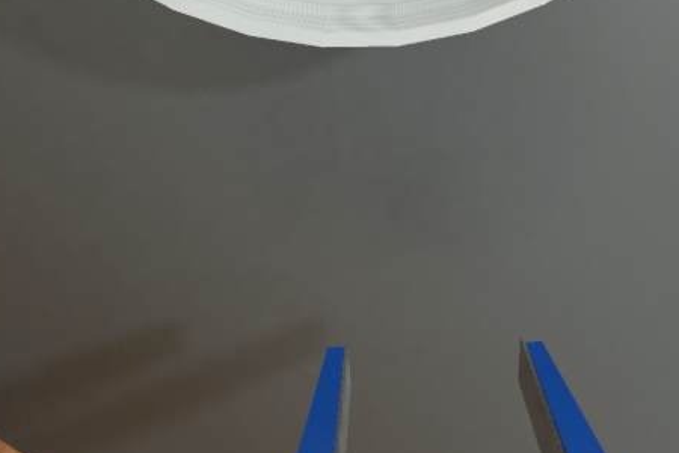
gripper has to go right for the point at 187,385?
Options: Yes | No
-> No
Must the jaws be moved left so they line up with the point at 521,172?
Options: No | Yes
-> No
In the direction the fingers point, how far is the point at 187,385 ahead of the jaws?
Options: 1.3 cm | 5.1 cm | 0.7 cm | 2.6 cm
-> 5.1 cm
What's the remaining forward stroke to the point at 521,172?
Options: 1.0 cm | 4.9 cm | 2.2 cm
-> 4.9 cm
